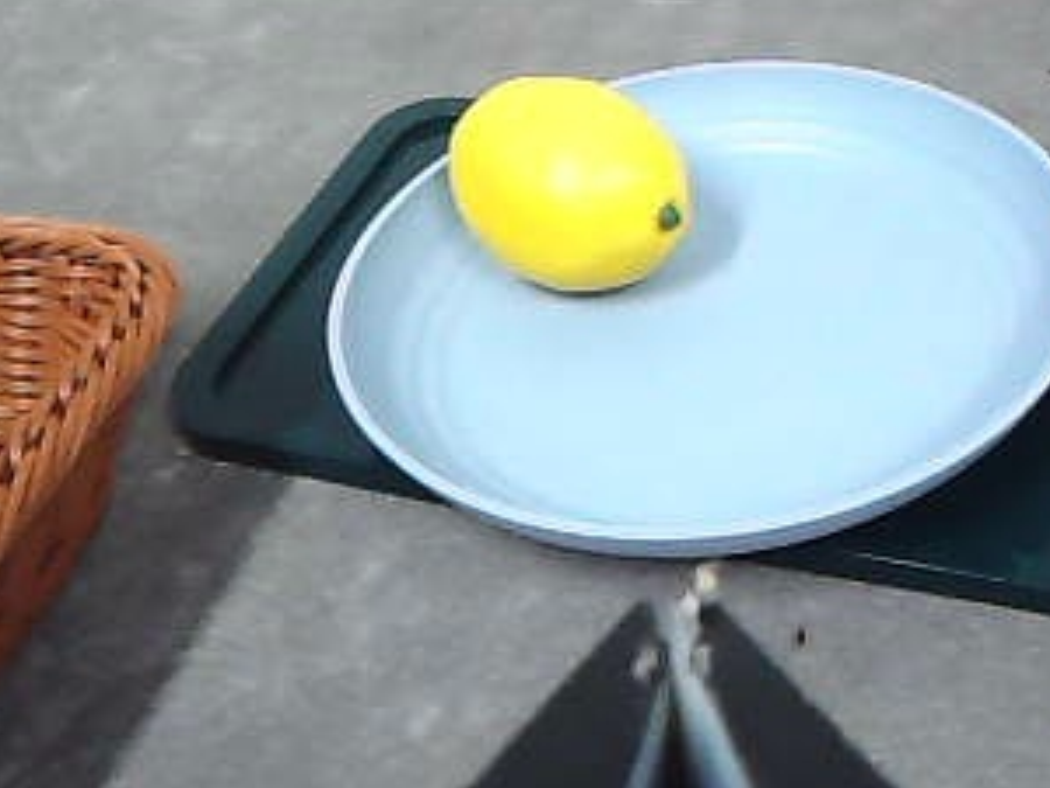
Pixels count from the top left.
- Jaw opening for the lemon?
- 2.6 in
- Estimate depth: the light blue plate.
- 16.7 in
- How far from the camera would you say the lemon is?
- 16.1 in
